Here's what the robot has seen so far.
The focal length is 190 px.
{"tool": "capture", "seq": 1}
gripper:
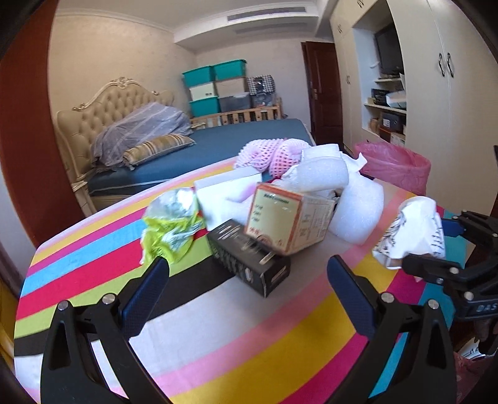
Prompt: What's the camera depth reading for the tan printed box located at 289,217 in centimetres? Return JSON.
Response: {"answer_cm": 15.8}

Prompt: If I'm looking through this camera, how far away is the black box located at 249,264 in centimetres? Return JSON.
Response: {"answer_cm": 16.8}

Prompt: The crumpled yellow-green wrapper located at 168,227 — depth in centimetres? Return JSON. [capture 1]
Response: {"answer_cm": 22.4}

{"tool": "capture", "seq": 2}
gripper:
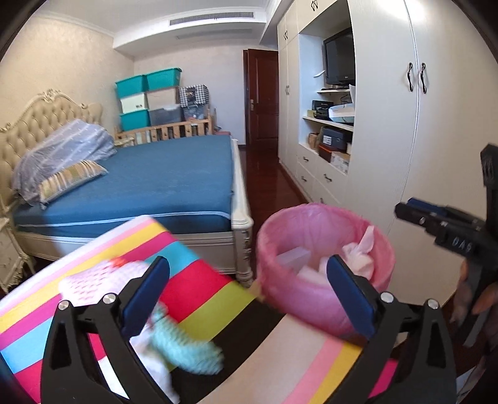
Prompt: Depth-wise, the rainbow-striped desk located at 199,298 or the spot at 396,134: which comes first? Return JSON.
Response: {"answer": "rainbow-striped desk located at 199,298"}

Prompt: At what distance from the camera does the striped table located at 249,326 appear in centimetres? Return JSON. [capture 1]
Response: {"answer_cm": 14.7}

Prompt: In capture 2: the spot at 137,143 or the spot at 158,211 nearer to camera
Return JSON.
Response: {"answer": "spot at 158,211"}

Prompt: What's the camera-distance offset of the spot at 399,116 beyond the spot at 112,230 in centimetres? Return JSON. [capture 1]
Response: {"answer_cm": 73.2}

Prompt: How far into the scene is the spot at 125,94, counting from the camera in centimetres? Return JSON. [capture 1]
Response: {"answer_cm": 173.2}

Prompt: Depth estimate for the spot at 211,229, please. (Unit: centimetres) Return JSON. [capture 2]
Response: {"answer_cm": 79.6}

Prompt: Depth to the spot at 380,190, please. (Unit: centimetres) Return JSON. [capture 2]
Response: {"answer_cm": 77.1}

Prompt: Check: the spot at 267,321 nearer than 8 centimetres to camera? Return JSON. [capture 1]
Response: {"answer": false}

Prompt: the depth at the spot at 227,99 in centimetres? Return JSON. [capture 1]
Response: {"answer_cm": 309.4}

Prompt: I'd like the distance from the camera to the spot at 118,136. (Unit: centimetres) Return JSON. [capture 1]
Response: {"answer_cm": 134.7}

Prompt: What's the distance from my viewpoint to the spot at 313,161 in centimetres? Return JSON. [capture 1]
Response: {"answer_cm": 19.2}

